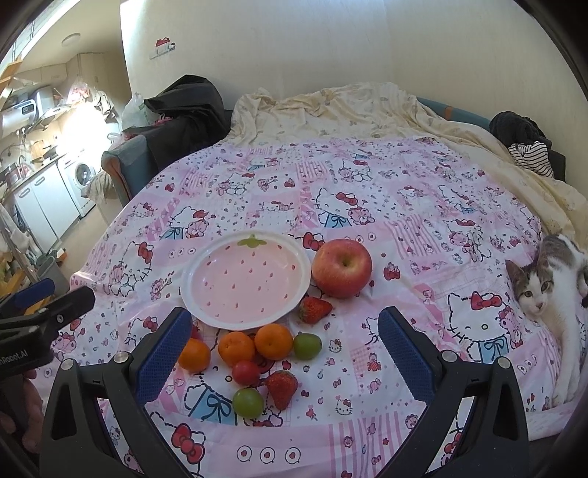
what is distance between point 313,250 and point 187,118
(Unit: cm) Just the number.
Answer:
104
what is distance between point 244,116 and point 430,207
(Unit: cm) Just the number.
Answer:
120
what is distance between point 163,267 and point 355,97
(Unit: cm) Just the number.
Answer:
143
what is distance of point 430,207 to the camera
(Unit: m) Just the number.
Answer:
0.41
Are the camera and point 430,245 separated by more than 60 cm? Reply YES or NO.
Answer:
NO
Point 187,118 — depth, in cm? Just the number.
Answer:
96
